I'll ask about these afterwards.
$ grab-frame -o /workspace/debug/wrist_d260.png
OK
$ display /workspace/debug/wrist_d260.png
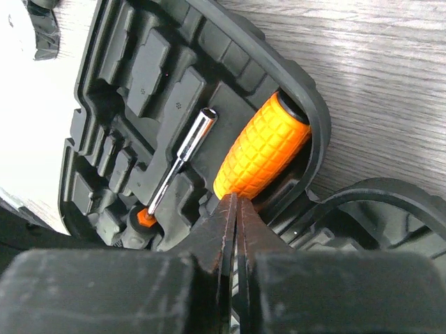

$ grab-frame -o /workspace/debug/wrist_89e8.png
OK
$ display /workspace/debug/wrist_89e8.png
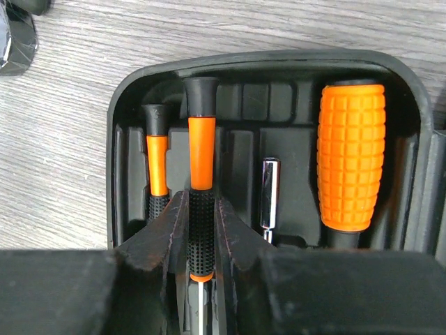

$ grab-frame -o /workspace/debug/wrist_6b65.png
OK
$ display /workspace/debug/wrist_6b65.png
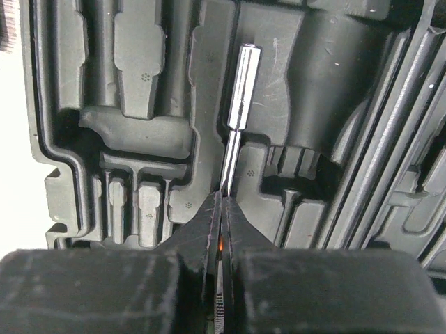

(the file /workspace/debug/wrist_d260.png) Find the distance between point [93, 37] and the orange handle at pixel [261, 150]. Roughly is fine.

12 centimetres

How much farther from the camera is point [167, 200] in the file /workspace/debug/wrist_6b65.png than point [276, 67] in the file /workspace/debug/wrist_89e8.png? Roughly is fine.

2 centimetres

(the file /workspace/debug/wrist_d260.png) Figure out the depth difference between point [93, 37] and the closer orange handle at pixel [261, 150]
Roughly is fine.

5 centimetres

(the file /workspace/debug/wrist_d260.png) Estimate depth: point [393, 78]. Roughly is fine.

12 centimetres

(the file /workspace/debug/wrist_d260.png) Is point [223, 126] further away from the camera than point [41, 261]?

Yes

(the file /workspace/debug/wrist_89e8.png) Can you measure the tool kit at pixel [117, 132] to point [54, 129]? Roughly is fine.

8 centimetres

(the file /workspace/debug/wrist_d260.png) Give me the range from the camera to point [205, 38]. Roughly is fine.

15 centimetres

